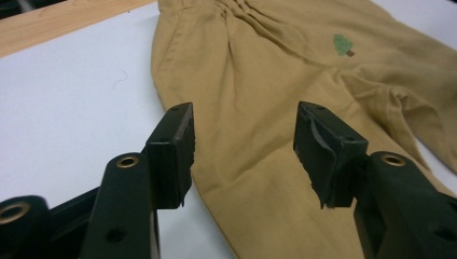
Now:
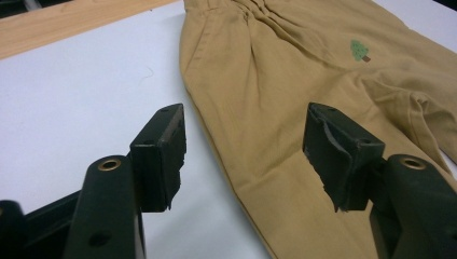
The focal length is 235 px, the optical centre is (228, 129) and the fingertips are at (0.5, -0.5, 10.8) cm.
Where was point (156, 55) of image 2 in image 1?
[131, 58]
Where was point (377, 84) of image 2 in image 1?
[357, 80]
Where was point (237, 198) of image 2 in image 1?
[204, 203]
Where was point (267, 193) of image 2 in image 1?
[238, 197]
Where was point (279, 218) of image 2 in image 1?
[249, 223]
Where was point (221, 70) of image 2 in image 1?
[194, 71]
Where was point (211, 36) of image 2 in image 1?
[184, 36]
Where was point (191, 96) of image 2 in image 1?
[161, 99]
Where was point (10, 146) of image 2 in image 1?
out of view
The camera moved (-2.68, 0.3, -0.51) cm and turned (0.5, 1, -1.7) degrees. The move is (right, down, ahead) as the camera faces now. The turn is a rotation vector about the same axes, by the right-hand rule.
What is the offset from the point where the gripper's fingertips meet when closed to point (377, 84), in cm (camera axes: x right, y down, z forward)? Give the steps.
Match in image 1: (357, 80)
Lens distortion: small
With the camera's turn undone = (357, 80) rotated by (-0.5, -1, 1.7) degrees = (353, 86)
Parallax in x = 353 - 377 = -24 px
Pixels from centre = 353 - 228 = 125 px
Depth = (focal length * move right - pixels from centre * move ahead) / parallax = (235 * (-2.68) - 125 * (-0.51)) / (-24) = (-629.8 - (-63.75)) / (-24) = -566.05 / (-24) = 23.6 cm
Right of the camera: about 15.2 cm
Down from the camera: about -4.6 cm
From the fingertips = (right, down, depth) - fingertips = (15.2, -4.6, 23.6) - (0.5, -0.5, 10.8) = (14.7, -4.1, 12.8) cm
Between the fingers? no
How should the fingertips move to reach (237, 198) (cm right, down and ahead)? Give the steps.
Match in image 1: (204, 203)
Lens distortion: small
With the camera's turn undone = (204, 203) rotated by (-0.5, -1, 1.7) degrees = (198, 205)
Parallax in x = 198 - 237 = -39 px
Pixels from centre = 198 - 228 = -30 px
Depth = (focal length * move right - pixels from centre * move ahead) / parallax = (235 * (-2.68) - (-30) * (-0.51)) / (-39) = (-629.8 - 15.3) / (-39) = -645.1 / (-39) = 16.5 cm
Right of the camera = (x - centre x) * depth / focal length = (237 - 228) * 16.5 / 235 = 0.6 cm
Down from the camera = (y - centre y) * depth / focal length = (198 - 129) * 16.5 / 235 = 4.8 cm
From the fingertips = (right, down, depth) - fingertips = (0.6, 4.8, 16.5) - (0.5, -0.5, 10.8) = (0.1, 5.3, 5.7) cm
Between the fingers? no
